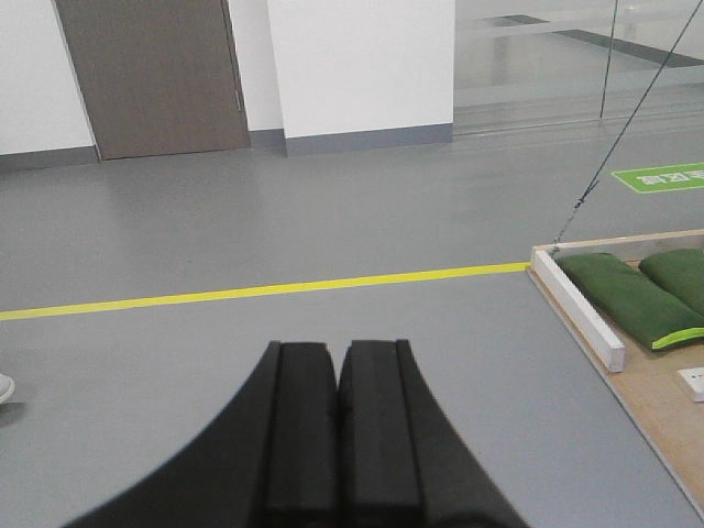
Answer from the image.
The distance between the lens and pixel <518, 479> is 1.099 metres.
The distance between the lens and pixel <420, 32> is 2.788 metres.
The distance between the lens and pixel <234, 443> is 0.094 metres.
